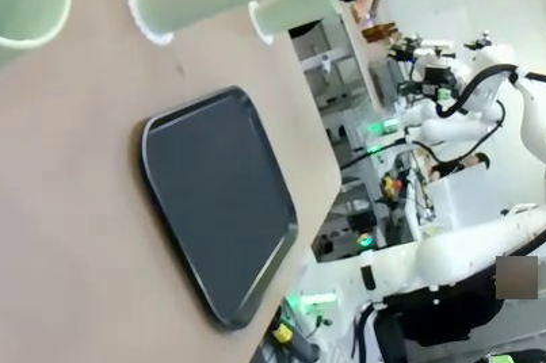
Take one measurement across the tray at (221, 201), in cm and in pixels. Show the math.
Physical size: about 26.8 cm
Opposite edges: (185, 105), (262, 302)
Size in the image = sqrt((262 - 185)^2 + (302 - 105)^2) = 212 px
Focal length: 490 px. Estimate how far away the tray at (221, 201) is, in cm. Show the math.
Depth = focal length * physical size / size in the image = 490 * 26.8 / 212 = 61.9 cm
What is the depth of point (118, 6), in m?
0.510
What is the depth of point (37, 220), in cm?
34.0
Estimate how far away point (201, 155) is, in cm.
60.6
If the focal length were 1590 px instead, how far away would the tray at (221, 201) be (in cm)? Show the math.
Depth = focal length * physical size / size in the image = 1590 * 26.8 / 212 = 201.0 cm
